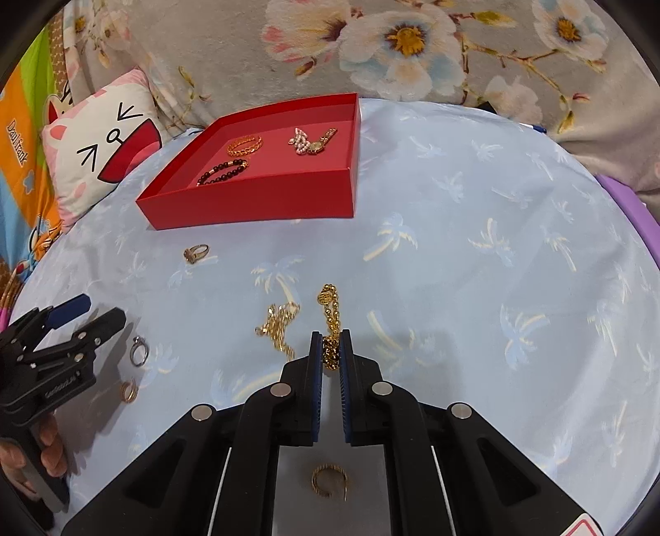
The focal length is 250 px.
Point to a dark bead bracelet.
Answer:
(221,172)

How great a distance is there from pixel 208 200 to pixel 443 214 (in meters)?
0.21

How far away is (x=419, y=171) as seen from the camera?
24.7 centimetres

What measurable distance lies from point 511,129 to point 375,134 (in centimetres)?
21.9

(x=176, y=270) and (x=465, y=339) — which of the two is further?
(x=176, y=270)

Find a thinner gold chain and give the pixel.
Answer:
[278, 325]

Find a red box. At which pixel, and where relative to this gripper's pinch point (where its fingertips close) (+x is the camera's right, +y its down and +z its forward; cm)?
(251, 202), offset (-7.1, -10.2, 8.1)

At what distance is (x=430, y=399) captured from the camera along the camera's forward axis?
11.6 cm

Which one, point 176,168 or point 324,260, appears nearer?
point 324,260

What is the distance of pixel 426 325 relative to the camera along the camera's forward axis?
0.471 ft

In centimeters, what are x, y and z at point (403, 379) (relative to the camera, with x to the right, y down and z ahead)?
(3.9, 5.5, 12.5)

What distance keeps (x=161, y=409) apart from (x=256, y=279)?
4.63 inches

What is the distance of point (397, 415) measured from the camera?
0.200ft

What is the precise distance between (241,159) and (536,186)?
385mm

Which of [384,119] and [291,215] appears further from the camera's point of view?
[384,119]

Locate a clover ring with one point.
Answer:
[196, 252]

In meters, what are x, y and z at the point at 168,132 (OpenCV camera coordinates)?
(-0.424, -0.375, 0.483)

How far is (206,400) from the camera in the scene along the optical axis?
0.13m

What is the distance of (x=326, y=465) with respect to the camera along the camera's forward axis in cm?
10.0

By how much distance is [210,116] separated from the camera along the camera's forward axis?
48.3cm

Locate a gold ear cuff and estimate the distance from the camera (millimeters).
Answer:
(130,390), 129 millimeters

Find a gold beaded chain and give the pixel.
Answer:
(330, 313)

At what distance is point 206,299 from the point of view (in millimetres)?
176
